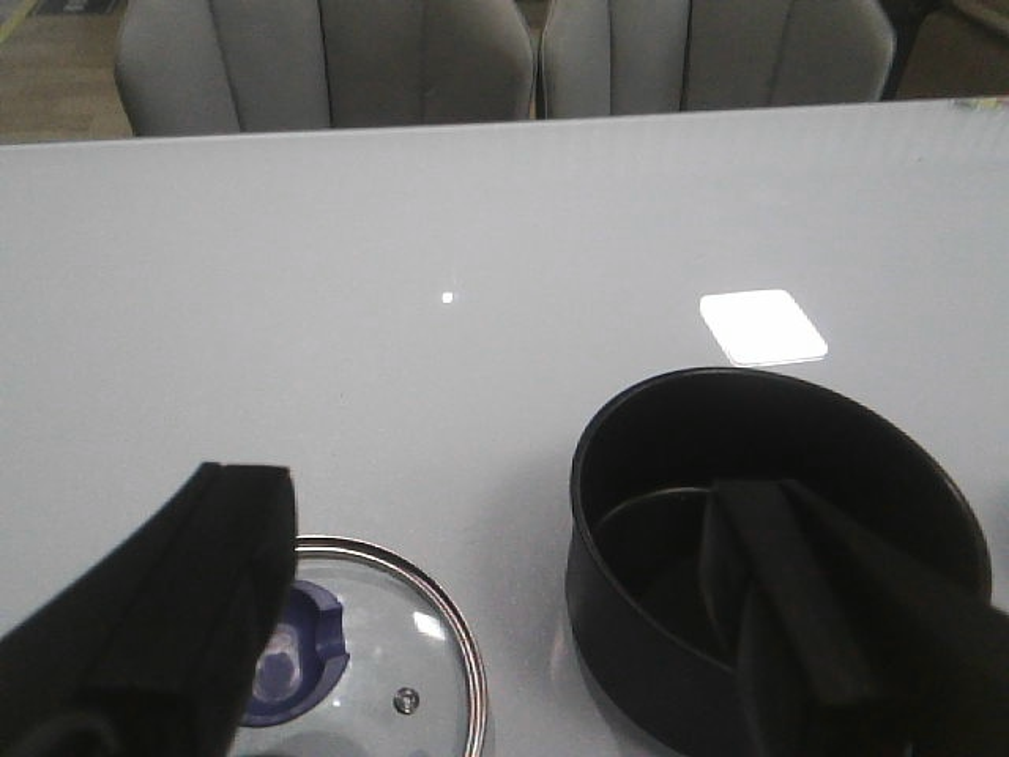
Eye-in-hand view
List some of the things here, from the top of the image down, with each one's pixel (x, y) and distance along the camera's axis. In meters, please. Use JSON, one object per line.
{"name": "gray chair", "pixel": [598, 57], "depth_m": 1.030}
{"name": "gray chair", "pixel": [183, 67], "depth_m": 0.897}
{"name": "white square paper", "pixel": [757, 327], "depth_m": 0.564}
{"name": "black pot", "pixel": [645, 466], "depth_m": 0.415}
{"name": "glass pot lid", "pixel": [366, 655], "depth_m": 0.358}

